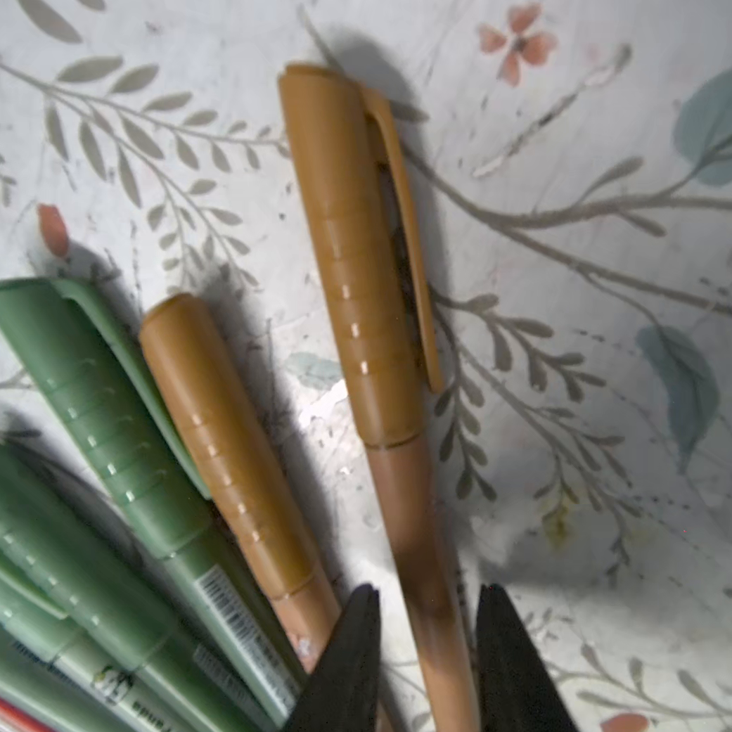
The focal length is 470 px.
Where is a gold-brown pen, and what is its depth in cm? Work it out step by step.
Pixel: (186, 354)
Opposite edges: (212, 497), (280, 466)
Apparent span = √((280 - 212)² + (497 - 466)²) = 75 px
Physical span ≈ 1.4 cm
Depth = focal length · physical span / apparent span = 470 · 1.4 / 75 = 8.8 cm
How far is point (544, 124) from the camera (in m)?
0.08
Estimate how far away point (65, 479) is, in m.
0.11
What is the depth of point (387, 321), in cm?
7.8
